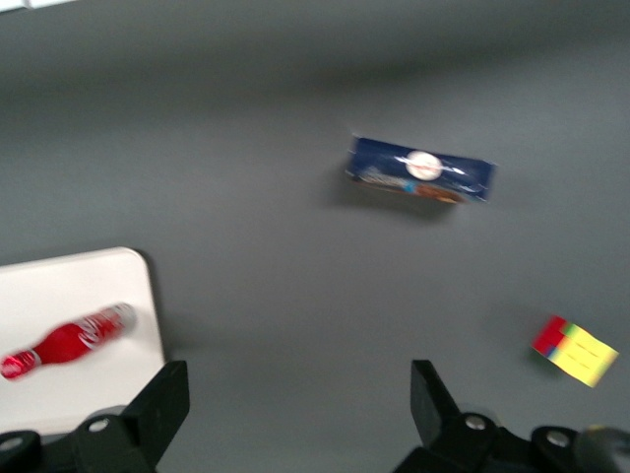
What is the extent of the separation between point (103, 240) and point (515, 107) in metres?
0.61

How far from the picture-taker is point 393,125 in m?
0.52

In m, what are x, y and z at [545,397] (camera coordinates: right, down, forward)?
(0.317, 0.225, 0.526)

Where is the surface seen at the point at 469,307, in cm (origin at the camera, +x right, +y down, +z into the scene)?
(20.8, 9.8, 52.5)

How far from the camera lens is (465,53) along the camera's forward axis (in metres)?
0.50

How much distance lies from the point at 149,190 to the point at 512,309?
54.0 centimetres

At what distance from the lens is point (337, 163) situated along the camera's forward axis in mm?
525

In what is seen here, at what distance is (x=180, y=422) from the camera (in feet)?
0.43

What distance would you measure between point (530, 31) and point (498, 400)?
19.88 inches

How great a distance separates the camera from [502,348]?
1.725ft

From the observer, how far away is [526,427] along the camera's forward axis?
0.53 metres

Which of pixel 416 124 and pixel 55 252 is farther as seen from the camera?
pixel 55 252

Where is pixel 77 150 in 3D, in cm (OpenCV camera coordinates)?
(-35.5, -12.7, 55.0)

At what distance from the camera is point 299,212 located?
53.3cm

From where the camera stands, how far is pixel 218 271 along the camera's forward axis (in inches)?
21.57

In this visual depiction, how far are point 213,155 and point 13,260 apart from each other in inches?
13.80

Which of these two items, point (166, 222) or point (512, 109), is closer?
point (512, 109)

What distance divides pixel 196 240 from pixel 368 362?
0.992 ft

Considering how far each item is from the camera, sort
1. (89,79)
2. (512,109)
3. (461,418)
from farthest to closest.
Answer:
(89,79)
(512,109)
(461,418)

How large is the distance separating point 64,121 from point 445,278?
0.59m

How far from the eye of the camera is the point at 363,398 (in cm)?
54.5

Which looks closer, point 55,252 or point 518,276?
point 518,276

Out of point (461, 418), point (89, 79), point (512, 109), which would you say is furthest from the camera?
point (89, 79)
